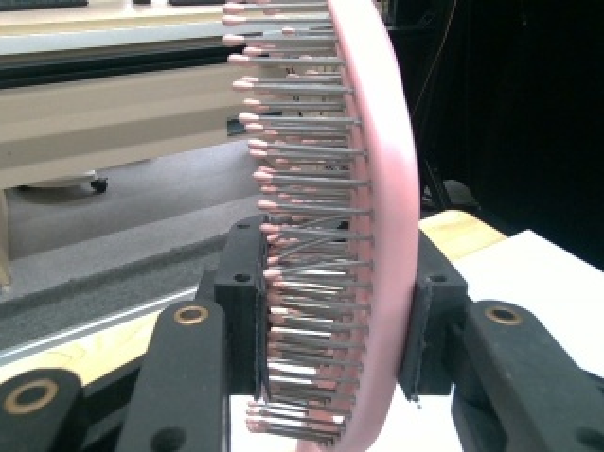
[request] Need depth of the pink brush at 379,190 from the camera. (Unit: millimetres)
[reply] 74 mm.
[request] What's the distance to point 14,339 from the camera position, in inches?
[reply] 44.0 in.
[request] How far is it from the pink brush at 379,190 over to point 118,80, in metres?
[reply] 1.261 m.
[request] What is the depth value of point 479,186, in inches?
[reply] 62.4 in.
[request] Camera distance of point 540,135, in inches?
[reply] 51.4 in.
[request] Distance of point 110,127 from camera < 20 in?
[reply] No.
